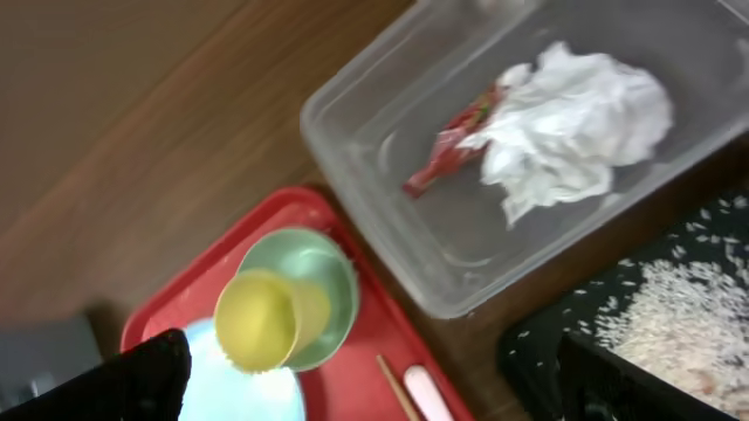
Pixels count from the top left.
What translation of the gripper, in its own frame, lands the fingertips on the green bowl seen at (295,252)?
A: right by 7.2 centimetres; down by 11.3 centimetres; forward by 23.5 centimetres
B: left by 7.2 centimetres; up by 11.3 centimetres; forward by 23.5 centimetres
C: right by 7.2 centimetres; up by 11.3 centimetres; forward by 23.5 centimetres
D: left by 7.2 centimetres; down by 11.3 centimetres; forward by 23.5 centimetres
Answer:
D: left by 7.2 centimetres; down by 11.3 centimetres; forward by 23.5 centimetres
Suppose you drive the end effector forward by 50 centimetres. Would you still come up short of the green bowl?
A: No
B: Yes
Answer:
A: No
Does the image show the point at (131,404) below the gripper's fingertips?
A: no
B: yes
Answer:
B: yes
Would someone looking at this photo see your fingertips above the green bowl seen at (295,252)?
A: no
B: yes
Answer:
A: no
